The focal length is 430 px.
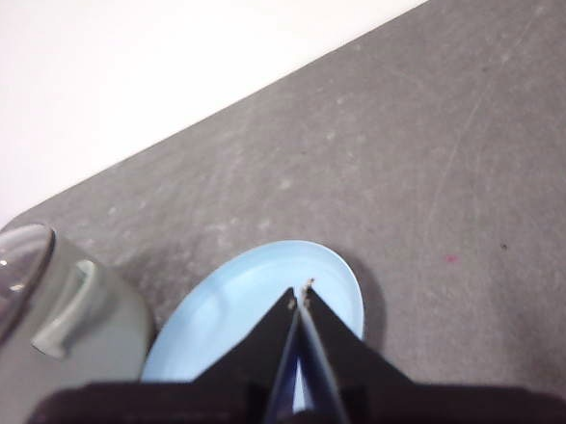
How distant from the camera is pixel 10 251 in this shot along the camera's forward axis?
446 millimetres

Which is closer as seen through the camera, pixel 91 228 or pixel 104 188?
pixel 91 228

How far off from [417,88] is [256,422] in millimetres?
512

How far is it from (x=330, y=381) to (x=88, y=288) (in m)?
0.28

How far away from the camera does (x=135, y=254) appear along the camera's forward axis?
0.59 metres

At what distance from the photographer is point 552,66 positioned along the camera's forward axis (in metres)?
0.41

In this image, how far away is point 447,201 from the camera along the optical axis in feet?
1.19

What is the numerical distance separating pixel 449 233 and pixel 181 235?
0.34 meters

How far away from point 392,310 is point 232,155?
0.41 meters

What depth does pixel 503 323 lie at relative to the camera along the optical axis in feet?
0.88

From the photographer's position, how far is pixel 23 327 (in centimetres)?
30.6

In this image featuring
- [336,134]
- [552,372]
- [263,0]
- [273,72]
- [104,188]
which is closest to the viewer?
[552,372]

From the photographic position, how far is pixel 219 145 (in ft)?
2.34

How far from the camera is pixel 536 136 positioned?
361 mm

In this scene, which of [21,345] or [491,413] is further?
[21,345]

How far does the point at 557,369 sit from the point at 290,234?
26.3 centimetres

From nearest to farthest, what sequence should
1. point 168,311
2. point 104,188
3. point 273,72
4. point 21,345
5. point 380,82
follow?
point 21,345, point 168,311, point 380,82, point 273,72, point 104,188

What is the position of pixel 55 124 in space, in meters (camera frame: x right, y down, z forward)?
(-0.449, -0.173, 0.884)

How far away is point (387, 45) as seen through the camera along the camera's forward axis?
645 mm

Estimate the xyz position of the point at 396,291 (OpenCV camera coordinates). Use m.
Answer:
(0.086, 0.060, 0.325)

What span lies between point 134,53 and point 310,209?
0.52m

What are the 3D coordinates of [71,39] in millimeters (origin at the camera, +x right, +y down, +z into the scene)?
(-364, -297, 770)

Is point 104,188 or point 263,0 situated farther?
point 104,188
